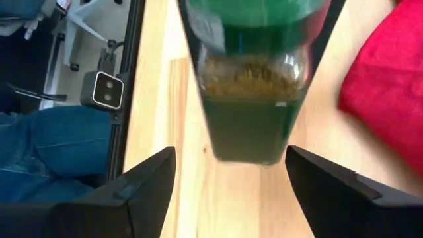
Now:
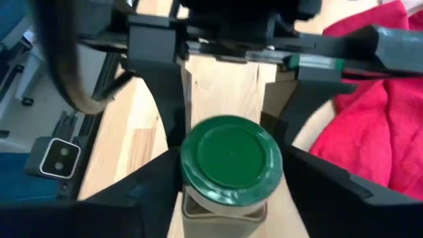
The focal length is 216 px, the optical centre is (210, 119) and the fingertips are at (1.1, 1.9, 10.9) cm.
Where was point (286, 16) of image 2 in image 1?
out of view
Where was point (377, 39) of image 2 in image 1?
out of view
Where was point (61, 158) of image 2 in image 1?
[108, 91]
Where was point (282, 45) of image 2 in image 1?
out of view
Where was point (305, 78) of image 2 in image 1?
out of view
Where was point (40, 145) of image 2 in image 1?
[89, 78]
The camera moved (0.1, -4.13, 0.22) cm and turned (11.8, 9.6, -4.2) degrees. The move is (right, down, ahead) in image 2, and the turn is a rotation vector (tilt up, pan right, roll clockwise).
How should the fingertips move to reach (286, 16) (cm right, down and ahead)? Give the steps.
In image 1: out of view, so can't triangulate
Depth by eye ≈ 9.3 cm
Right of the camera = (x - centre x) * depth / focal length = (286 - 210) * 9.3 / 216 = 3.3 cm
Down from the camera = (y - centre y) * depth / focal length = (16 - 119) * 9.3 / 216 = -4.4 cm
From the fingertips = (right, down, depth) - fingertips = (3.3, -4.4, 9.3) - (1.1, 1.9, 10.9) = (2.2, -6.3, -1.6) cm
Between the fingers? no
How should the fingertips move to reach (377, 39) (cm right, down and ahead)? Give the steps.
In image 1: out of view, so can't triangulate
Depth by eye ≈ 9.2 cm
Right of the camera = (x - centre x) * depth / focal length = (377 - 210) * 9.2 / 216 = 7.1 cm
Down from the camera = (y - centre y) * depth / focal length = (39 - 119) * 9.2 / 216 = -3.4 cm
From the fingertips = (right, down, depth) - fingertips = (7.1, -3.4, 9.2) - (1.1, 1.9, 10.9) = (6.0, -5.3, -1.7) cm
Between the fingers? no
